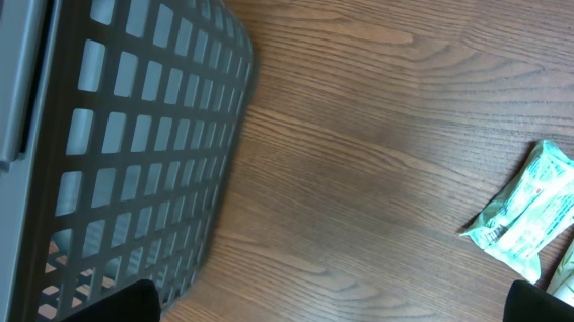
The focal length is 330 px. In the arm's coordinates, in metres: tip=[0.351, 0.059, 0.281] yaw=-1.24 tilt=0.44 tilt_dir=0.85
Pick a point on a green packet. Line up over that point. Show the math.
Green packet: pixel (555, 190)
Where the gripper would land: (382, 193)
Error right in the picture ≈ 0.165 m
Error up in the picture ≈ 0.011 m
Picture right, in the arm's axes = (cos(yaw), sin(yaw)) = (cos(-1.24), sin(-1.24)) = (0.325, -0.946)
Picture up, in the arm's axes = (-sin(yaw), cos(yaw)) = (0.946, 0.325)
Move = error right × picture right + error up × picture up = 0.165 × (0.325, -0.946) + 0.011 × (0.946, 0.325) = (0.064, -0.153) m
Target = tip + move = (0.351, 0.059) + (0.064, -0.153) = (0.415, -0.094) m
Distance to move = √(0.064² + (-0.153)²) = 0.166 m
Lined up before moving (within 0.02 m)? 0.166 ≥ 0.02, so no
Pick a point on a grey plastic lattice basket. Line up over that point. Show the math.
Grey plastic lattice basket: pixel (140, 65)
Where the gripper would land: (382, 193)
Error right in the picture ≈ -0.136 m
Error up in the picture ≈ 0.096 m
Picture right, in the arm's axes = (cos(yaw), sin(yaw)) = (cos(-1.24), sin(-1.24)) = (0.325, -0.946)
Picture up, in the arm's axes = (-sin(yaw), cos(yaw)) = (0.946, 0.325)
Move = error right × picture right + error up × picture up = -0.136 × (0.325, -0.946) + 0.096 × (0.946, 0.325) = (0.047, 0.160) m
Target = tip + move = (0.351, 0.059) + (0.047, 0.160) = (0.398, 0.219) m
Distance to move = √(0.047² + 0.160²) = 0.167 m
Lined up before moving (within 0.02 m)? 0.167 ≥ 0.02, so no
